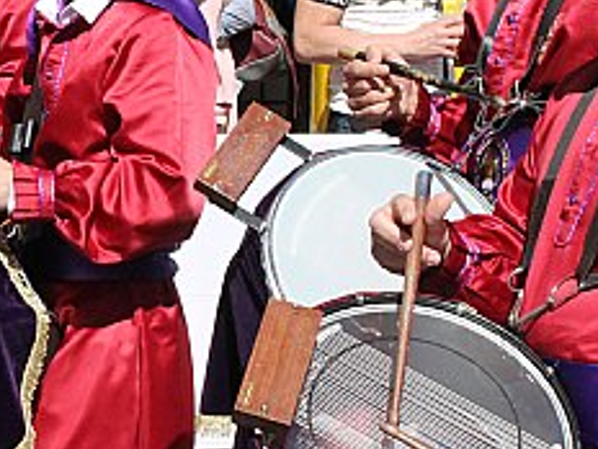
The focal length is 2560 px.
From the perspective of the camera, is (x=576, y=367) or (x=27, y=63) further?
(x=27, y=63)

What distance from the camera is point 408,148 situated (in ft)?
18.0

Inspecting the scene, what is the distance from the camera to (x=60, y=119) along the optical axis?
16.3 ft

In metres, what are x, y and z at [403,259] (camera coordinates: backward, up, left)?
(-4.00, -0.05, -0.16)

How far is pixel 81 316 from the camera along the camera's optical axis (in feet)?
16.5

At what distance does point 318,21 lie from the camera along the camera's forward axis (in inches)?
313

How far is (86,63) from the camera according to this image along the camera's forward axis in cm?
490

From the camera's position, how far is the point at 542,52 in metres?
5.10

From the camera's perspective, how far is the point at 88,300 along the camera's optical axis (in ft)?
16.5

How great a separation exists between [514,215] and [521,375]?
1.66 feet

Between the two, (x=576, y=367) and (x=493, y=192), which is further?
(x=493, y=192)

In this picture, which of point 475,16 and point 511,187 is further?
point 475,16

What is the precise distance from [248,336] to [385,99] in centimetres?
67

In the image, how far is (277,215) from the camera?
5362mm

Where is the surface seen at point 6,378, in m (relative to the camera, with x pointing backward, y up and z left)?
(-4.89, -0.30, 0.56)

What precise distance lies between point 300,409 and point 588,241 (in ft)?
1.62

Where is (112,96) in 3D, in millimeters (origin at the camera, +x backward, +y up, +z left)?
(-4844, 242, 354)

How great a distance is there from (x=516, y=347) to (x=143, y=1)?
4.68 ft

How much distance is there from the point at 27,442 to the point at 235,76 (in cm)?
402

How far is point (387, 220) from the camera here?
4033mm

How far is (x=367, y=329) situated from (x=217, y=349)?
1.16 meters
